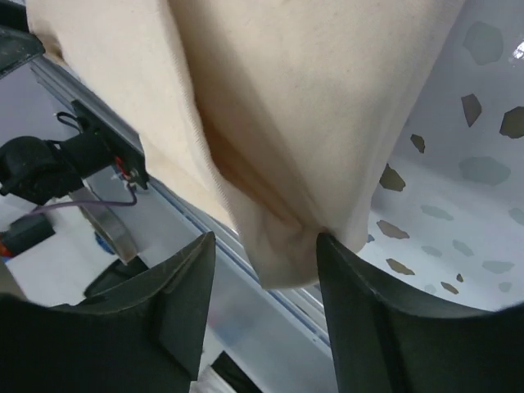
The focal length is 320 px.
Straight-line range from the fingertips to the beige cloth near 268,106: 6 cm.
